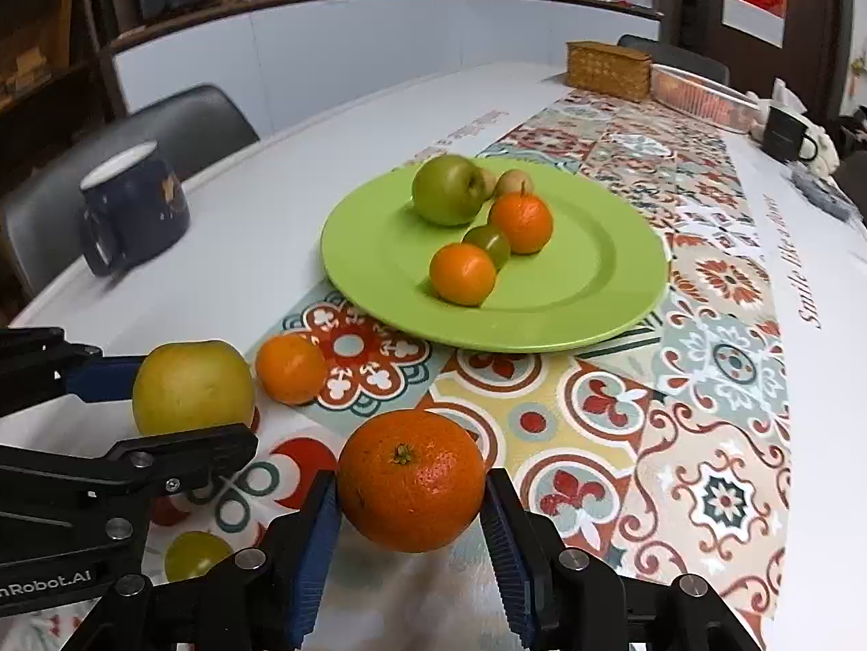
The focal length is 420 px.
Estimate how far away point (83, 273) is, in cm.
30.9
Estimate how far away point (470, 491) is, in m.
0.103
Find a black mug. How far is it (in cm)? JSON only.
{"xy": [134, 213], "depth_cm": 26.4}
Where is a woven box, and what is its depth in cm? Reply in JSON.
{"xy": [606, 69], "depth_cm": 57.8}
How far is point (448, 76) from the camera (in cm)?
69.5
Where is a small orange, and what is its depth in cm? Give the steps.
Location: (463, 272)
Edge pixels: (429, 266), (494, 280)
Apparent size = √((494 - 429)² + (280 - 266)²) = 66 px
Actual size ≈ 3.4 cm
Depth = focal length × actual size / apparent size = 420 × 3.4 / 66 = 21.6 cm
